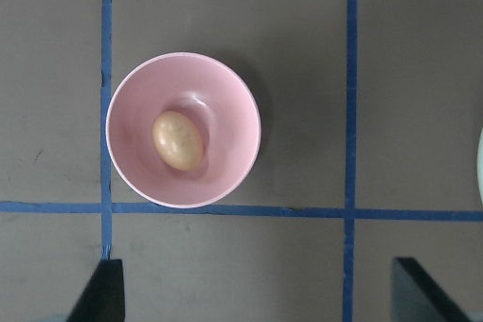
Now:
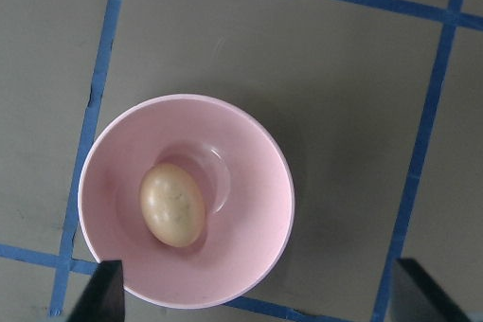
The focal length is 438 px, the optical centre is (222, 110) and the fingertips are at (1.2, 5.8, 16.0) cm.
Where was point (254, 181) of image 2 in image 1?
[233, 113]
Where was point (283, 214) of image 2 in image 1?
[254, 126]
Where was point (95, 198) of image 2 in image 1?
[120, 147]
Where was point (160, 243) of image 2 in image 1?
[175, 171]
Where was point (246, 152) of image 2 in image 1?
[223, 91]
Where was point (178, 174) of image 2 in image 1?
[176, 116]
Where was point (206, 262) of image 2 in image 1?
[209, 179]
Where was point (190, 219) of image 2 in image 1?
[192, 145]
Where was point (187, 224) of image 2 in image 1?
[191, 149]
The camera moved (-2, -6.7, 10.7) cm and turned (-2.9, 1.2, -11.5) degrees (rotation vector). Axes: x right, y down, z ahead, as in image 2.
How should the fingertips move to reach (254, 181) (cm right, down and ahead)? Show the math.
Match in image 1: (233, 113)
Lens distortion: small
Without the rotation = (233, 113) rotated by (2.9, -1.2, 11.5) degrees = (225, 92)
Shift in y = 92 − 181 = -89 px
Pixels from centre = 92 − 110 = -18 px
Depth = (focal length × move down − pixels from centre × move ahead) / shift = (438 × (-6.7) − (-18) × 10.7) / (-89) = (-2934.6 − (-192.6)) / (-89) = -2742 / (-89) = 30.8 cm
Right of the camera = (x − centre x) × depth / focal length = (254 − 222) × 30.8 / 438 = 2.3 cm
Down from the camera = (y − centre y) × depth / focal length = (181 − 110) × 30.8 / 438 = 5.0 cm
From the fingertips = (right, down, depth) − fingertips = (2.3, 5.0, 30.8) − (1.2, 5.8, 16.0) = (1.1, -0.8, 14.8) cm
Between the fingers? no
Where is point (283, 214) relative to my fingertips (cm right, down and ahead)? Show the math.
Match in image 1: (254, 126)
Lens distortion: small
Without the rotation = (254, 126) rotated by (2.9, -1.2, 11.5) degrees = (243, 109)
Shift in y = 109 − 214 = -105 px
Pixels from centre = 109 − 110 = -1 px
Depth = (focal length × move down − pixels from centre × move ahead) / shift = (438 × (-6.7) − (-1) × 10.7) / (-105) = (-2934.6 − (-10.7)) / (-105) = -2923.9 / (-105) = 27.8 cm
Right of the camera = (x − centre x) × depth / focal length = (283 − 222) × 27.8 / 438 = 3.9 cm
Down from the camera = (y − centre y) × depth / focal length = (214 − 110) × 27.8 / 438 = 6.6 cm
From the fingertips = (right, down, depth) − fingertips = (3.9, 6.6, 27.8) − (1.2, 5.8, 16.0) = (2.7, 0.8, 11.8) cm
Between the fingers? no
